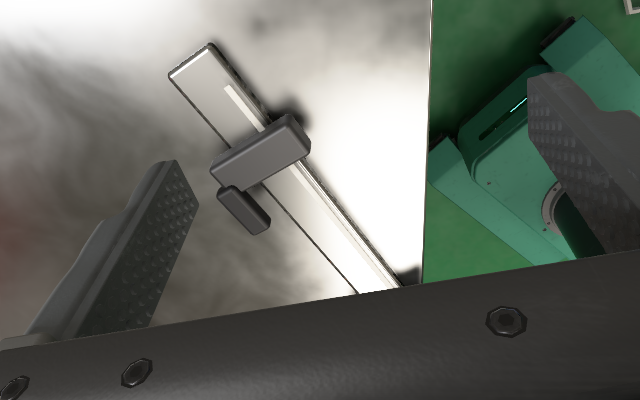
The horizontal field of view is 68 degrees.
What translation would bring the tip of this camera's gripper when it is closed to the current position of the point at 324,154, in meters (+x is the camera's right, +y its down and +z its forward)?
(-0.006, -0.009, 0.114)

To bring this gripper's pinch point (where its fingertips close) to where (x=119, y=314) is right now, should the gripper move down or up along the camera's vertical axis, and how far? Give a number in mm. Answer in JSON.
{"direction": "down", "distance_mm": 44}

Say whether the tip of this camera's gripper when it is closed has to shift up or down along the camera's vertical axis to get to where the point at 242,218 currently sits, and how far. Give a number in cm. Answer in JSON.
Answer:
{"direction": "down", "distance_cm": 2.7}

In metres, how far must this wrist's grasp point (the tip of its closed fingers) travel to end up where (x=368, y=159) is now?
0.116

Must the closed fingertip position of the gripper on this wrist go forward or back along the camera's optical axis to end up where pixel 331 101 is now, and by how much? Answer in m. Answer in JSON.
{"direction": "forward", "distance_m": 0.095}

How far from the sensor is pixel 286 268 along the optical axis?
0.319m

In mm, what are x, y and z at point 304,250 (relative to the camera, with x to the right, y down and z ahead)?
(-10, 33, 309)

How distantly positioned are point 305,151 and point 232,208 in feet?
0.177

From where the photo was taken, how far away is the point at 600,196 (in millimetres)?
98

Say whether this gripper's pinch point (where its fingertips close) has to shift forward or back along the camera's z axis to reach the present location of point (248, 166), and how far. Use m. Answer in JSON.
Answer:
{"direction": "forward", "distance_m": 0.095}

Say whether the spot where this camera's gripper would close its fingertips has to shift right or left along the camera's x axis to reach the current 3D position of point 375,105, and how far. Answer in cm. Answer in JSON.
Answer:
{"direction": "right", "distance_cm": 2.1}

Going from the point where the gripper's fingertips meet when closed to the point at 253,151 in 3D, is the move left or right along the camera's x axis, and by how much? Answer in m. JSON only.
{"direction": "left", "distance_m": 0.043}

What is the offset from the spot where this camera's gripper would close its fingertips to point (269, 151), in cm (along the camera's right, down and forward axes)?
(-3.4, -0.8, 9.0)

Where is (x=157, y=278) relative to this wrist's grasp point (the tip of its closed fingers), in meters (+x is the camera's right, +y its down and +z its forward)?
(-0.054, 0.039, -0.020)

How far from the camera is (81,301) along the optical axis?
0.106 metres

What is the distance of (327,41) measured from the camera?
0.228 meters

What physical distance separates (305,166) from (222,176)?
46mm

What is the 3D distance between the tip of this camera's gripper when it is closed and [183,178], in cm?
5.6

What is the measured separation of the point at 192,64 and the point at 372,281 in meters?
0.175

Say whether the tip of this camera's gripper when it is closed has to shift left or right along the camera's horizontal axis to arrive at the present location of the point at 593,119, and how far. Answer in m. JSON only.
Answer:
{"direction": "right", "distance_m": 0.054}
